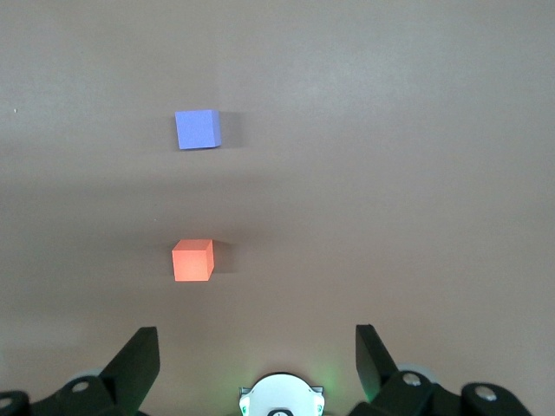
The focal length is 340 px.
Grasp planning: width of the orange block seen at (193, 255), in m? Around 0.070 meters across.
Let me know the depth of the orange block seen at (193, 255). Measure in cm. 60.5 centimeters or so.
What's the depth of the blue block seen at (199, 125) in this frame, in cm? Approximately 54.5 centimeters.
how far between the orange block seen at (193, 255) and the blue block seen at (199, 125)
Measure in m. 0.229 meters
